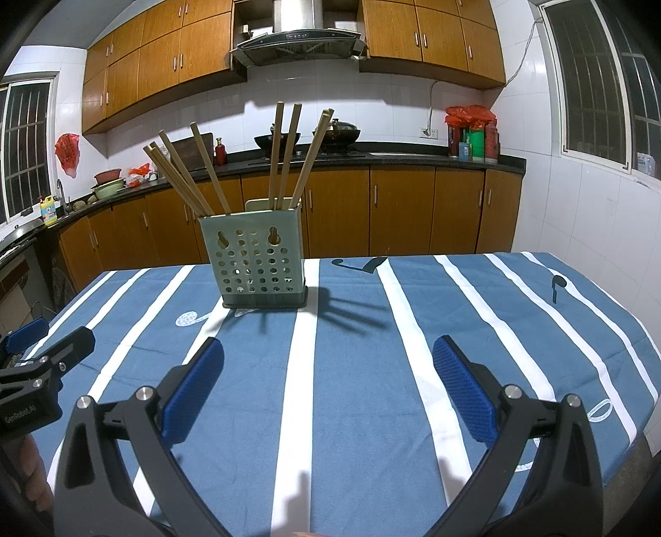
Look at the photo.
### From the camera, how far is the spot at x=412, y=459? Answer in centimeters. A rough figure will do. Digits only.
15

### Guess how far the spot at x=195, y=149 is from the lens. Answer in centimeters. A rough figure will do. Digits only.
170

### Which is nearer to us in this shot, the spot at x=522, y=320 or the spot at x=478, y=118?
spot at x=522, y=320

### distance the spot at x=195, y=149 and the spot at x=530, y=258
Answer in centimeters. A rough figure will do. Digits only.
222

